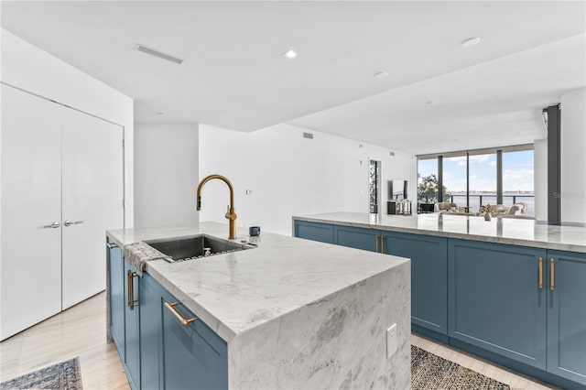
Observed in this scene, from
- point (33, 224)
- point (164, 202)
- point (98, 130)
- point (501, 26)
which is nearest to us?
point (501, 26)

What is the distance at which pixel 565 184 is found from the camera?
3.95 m

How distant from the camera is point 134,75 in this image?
297cm

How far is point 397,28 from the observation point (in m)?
2.16

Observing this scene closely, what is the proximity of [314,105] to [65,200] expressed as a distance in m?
3.23

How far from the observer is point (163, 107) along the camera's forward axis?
407 cm

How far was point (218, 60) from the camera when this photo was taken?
2.67 meters

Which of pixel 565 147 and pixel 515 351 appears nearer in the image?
pixel 515 351

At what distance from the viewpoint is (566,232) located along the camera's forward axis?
196cm

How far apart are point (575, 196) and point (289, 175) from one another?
4703 millimetres

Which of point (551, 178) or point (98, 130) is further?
point (551, 178)

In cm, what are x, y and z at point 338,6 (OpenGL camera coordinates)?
(31, 128, -190)

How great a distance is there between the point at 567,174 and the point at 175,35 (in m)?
5.18

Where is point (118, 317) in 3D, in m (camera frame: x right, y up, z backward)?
(-1.19, -0.83, -1.90)

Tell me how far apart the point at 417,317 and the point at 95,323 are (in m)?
2.89

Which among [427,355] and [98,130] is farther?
[98,130]

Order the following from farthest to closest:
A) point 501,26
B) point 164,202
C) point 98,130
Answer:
point 164,202
point 98,130
point 501,26

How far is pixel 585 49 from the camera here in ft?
9.52

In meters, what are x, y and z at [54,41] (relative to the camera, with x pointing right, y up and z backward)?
(-2.00, 1.29, -2.35)

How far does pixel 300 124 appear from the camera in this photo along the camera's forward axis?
6.25 meters

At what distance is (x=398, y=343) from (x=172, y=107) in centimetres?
409

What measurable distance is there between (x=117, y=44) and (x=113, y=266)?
1.82 meters

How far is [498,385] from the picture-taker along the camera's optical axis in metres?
1.73
